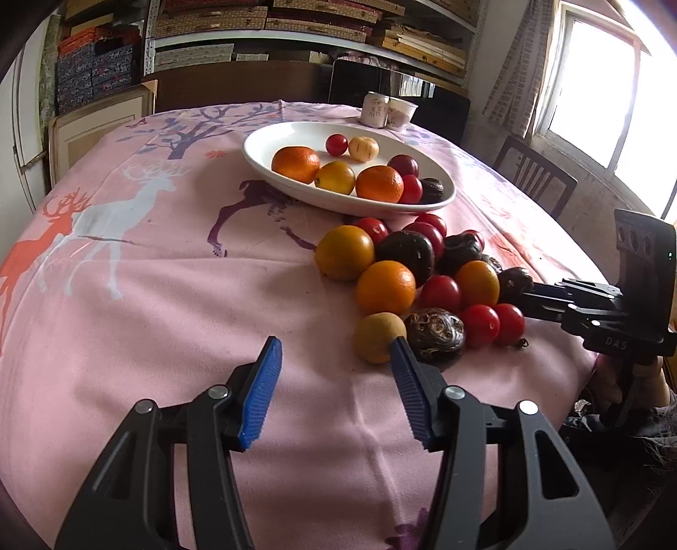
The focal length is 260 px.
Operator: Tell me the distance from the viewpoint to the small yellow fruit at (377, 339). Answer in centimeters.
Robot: 12.7
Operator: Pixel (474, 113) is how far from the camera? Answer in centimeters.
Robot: 131.9
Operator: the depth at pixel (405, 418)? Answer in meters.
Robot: 0.111
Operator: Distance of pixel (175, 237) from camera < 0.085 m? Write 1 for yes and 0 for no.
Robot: 0
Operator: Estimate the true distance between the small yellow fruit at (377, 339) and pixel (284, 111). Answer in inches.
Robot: 24.1
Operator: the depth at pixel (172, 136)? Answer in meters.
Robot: 0.349
